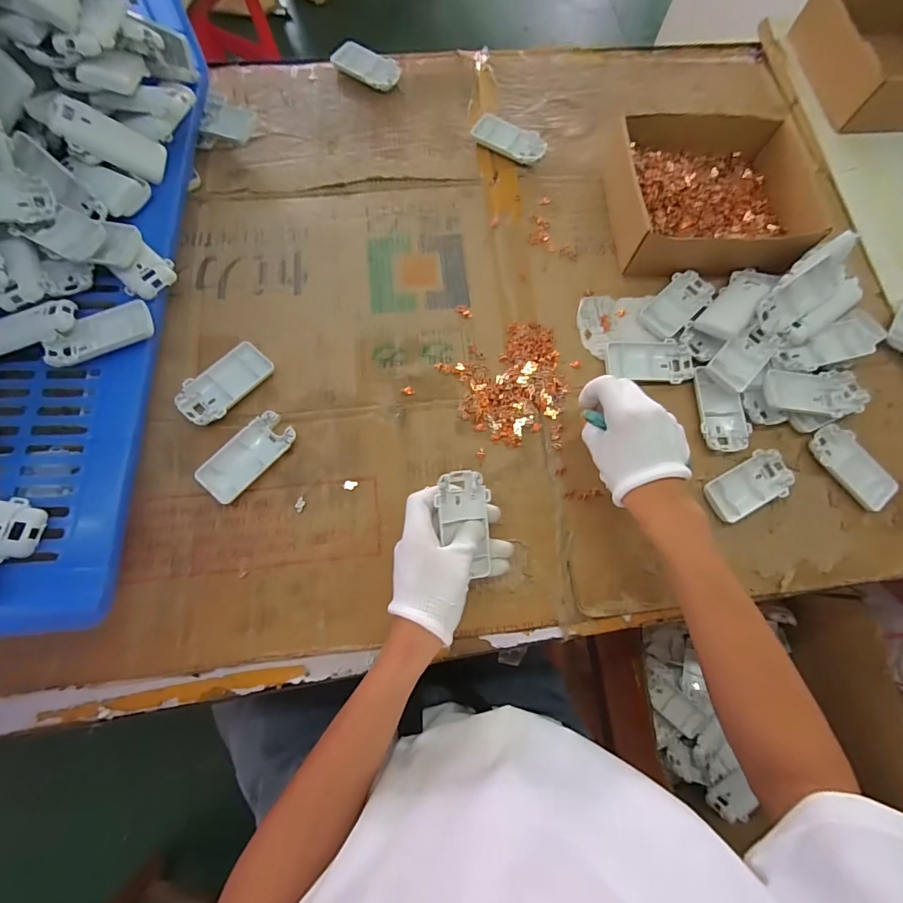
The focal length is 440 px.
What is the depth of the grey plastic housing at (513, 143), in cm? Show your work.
Opposite edges: (475, 122), (544, 155)
Real span ~ 10.1 cm
Apparent span = sqrt((544 - 475)**2 + (155 - 122)**2) = 76 px
Depth = focal length * real span / apparent span = 440 * 10.1 / 76 = 58.5 cm
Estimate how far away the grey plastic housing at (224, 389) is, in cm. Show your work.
Opposite edges: (185, 417), (260, 350)
Real span ~ 10.4 cm
Apparent span = sqrt((260 - 185)**2 + (417 - 350)**2) = 101 px
Depth = focal length * real span / apparent span = 440 * 10.4 / 101 = 45.3 cm
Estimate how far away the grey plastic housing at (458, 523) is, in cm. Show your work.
Opposite edges: (470, 470), (472, 580)
Real span ~ 10.0 cm
Apparent span = sqrt((472 - 470)**2 + (580 - 470)**2) = 110 px
Depth = focal length * real span / apparent span = 440 * 10.0 / 110 = 40.0 cm
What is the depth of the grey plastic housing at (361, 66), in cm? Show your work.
Opposite edges: (335, 50), (398, 81)
Real span ~ 9.7 cm
Apparent span = sqrt((398 - 335)**2 + (81 - 50)**2) = 70 px
Depth = focal length * real span / apparent span = 440 * 9.7 / 70 = 61.0 cm
